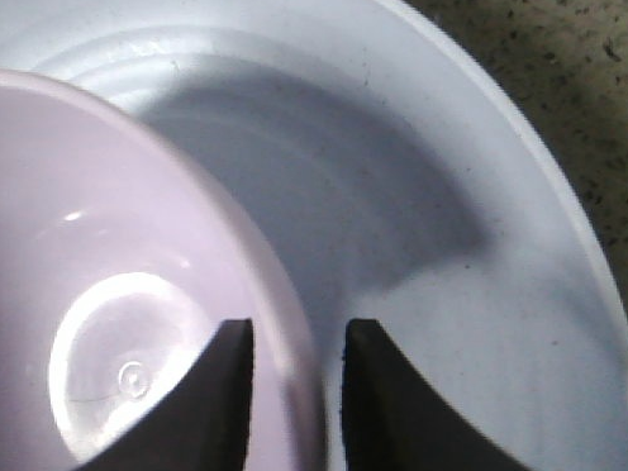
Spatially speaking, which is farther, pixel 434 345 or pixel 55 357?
pixel 55 357

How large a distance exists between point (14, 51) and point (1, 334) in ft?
0.27

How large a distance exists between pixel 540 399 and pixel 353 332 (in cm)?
5.6

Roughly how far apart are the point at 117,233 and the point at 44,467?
63 mm

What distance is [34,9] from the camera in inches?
6.85

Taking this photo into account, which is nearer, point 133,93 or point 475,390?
point 475,390

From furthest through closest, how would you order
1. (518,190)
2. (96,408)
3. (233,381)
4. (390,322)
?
(96,408)
(390,322)
(518,190)
(233,381)

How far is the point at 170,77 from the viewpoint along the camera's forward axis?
0.528 ft

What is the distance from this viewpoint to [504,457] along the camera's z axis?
0.256 ft

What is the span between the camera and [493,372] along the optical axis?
0.483 feet

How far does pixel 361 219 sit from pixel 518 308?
40 millimetres

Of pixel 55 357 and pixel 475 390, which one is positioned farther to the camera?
pixel 55 357

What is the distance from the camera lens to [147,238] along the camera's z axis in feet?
0.57

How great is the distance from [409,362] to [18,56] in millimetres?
146

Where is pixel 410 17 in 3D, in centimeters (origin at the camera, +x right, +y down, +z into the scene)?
(2.0, -4.6, 13.1)

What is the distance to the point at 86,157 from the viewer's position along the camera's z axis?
0.508ft

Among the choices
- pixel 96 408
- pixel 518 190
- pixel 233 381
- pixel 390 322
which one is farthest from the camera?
pixel 96 408

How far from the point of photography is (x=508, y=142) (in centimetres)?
12.9

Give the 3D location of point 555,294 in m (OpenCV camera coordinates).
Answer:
(0.052, 0.013, 0.138)

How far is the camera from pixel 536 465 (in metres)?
0.13

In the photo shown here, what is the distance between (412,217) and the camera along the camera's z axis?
14.9 centimetres

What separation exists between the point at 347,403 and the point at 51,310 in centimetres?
11.2

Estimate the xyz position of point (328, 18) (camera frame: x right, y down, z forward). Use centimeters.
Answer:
(0.3, -5.0, 14.4)
